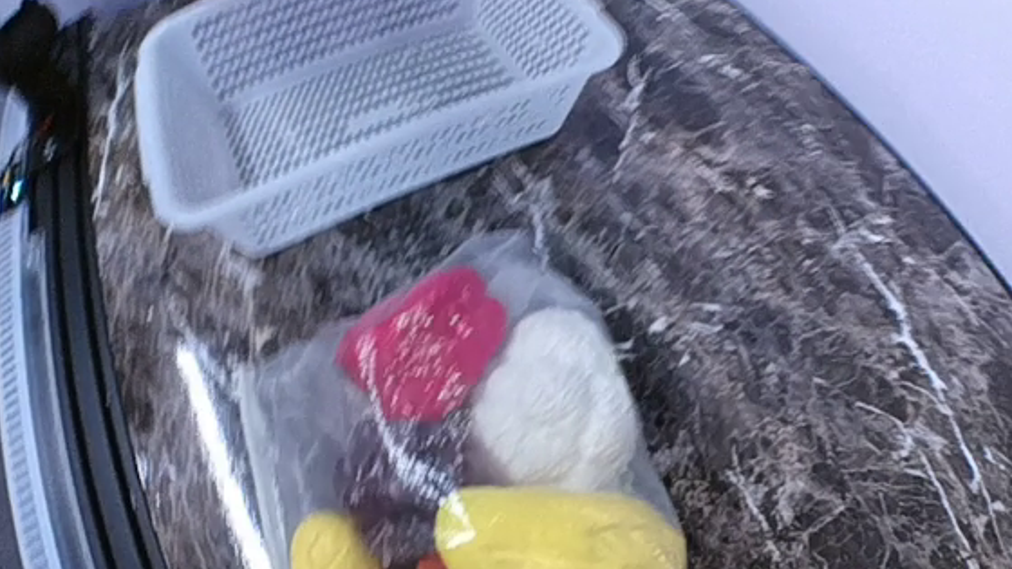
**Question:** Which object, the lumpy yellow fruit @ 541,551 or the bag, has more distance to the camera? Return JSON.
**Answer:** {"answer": "bag"}

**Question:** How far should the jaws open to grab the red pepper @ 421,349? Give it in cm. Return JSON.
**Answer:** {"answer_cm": 8.5}

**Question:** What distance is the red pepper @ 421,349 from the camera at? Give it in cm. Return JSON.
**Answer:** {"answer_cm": 33.2}

